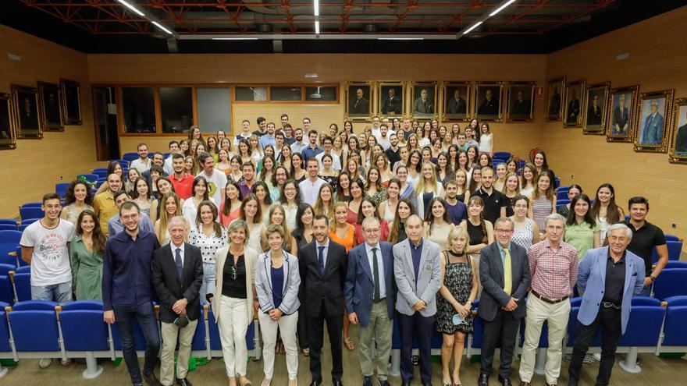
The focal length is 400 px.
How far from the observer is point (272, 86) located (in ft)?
45.8

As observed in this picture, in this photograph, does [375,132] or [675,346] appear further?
[375,132]

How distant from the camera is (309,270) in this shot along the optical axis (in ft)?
12.5

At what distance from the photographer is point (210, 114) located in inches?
553

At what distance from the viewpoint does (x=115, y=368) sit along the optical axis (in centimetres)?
422

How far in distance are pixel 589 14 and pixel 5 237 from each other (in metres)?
14.3

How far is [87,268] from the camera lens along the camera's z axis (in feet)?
14.2

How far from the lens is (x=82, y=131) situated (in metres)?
13.1

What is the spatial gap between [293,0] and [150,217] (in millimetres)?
7701

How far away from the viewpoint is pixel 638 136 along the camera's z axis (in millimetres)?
9359

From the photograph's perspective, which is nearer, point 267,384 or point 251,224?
point 267,384

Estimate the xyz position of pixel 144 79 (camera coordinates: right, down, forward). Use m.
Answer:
(-6.89, -3.91, 13.70)

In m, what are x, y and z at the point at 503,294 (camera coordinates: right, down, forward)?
(1.50, 0.95, 3.71)

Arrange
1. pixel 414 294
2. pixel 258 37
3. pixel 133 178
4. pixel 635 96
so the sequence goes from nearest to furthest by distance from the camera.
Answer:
pixel 414 294 < pixel 133 178 < pixel 635 96 < pixel 258 37

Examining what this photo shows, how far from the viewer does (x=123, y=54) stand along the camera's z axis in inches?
536

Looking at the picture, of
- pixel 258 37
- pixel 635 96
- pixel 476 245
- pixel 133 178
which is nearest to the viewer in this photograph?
pixel 476 245

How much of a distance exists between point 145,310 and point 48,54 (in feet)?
37.5

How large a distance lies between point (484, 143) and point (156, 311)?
8.90 metres

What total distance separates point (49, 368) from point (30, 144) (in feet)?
28.7

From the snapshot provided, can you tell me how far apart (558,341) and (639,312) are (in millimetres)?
887

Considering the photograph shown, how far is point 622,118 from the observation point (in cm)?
996

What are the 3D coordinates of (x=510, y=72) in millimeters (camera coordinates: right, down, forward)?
(5855, -4250, 13930)

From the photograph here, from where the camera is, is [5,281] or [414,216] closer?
[414,216]
